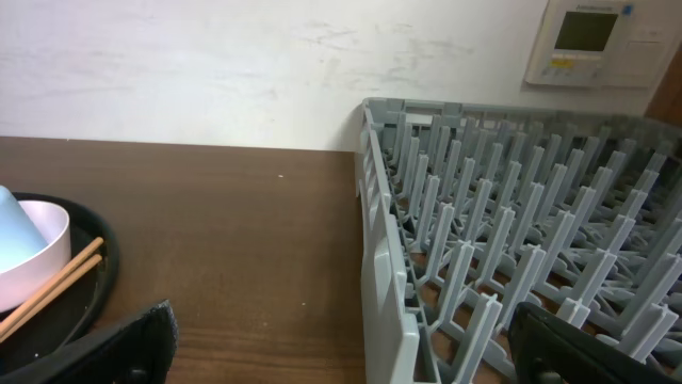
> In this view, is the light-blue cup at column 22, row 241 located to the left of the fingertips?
Yes
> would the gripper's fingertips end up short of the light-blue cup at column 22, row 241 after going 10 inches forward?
No
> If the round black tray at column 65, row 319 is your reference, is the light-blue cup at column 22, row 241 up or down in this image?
up
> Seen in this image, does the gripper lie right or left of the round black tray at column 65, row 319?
right
